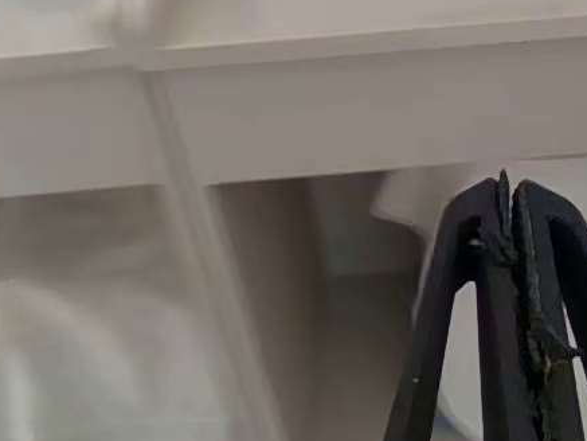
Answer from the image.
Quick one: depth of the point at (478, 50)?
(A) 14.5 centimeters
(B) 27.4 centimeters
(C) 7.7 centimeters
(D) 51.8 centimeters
(D) 51.8 centimeters
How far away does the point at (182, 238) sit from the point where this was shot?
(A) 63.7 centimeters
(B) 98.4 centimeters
(A) 63.7 centimeters
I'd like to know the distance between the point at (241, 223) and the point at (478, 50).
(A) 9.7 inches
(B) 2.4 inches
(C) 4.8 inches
(A) 9.7 inches
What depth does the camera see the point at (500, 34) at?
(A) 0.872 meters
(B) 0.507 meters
(B) 0.507 meters
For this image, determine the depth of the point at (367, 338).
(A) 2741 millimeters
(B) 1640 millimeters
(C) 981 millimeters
(C) 981 millimeters
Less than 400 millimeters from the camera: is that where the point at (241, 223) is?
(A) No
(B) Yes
(A) No
